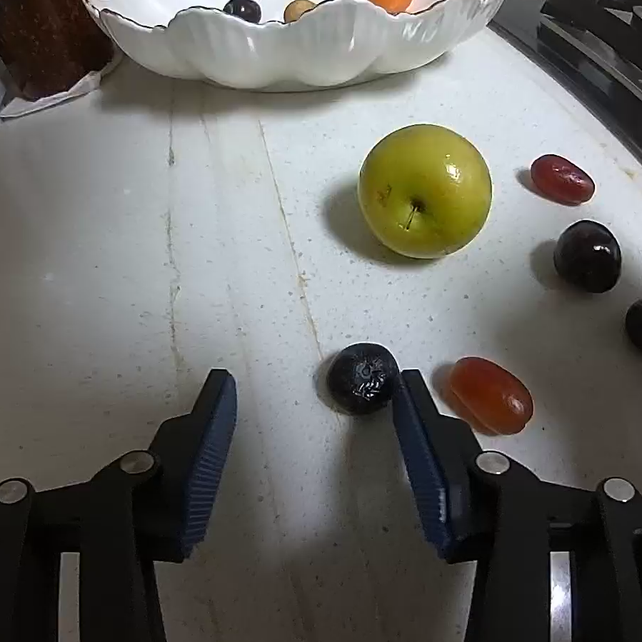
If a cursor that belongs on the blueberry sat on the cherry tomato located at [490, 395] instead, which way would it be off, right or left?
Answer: right
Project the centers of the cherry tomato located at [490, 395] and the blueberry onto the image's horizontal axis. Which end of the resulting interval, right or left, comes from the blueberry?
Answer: left
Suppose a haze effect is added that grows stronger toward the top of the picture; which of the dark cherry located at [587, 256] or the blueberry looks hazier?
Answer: the dark cherry
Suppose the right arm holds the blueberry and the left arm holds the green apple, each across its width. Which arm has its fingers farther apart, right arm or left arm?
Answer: left arm
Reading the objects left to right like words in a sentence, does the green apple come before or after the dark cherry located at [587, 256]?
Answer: before
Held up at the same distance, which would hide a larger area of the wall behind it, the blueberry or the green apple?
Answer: the green apple
